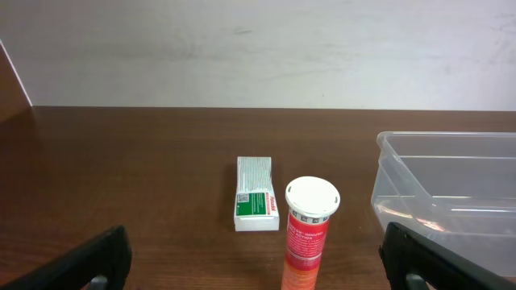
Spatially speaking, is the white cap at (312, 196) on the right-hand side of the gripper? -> Yes
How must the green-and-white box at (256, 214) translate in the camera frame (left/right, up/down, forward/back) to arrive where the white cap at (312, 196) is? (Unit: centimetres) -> Right: 3.5 centimeters; up: 4.7 centimeters; back: 13.3 centimeters
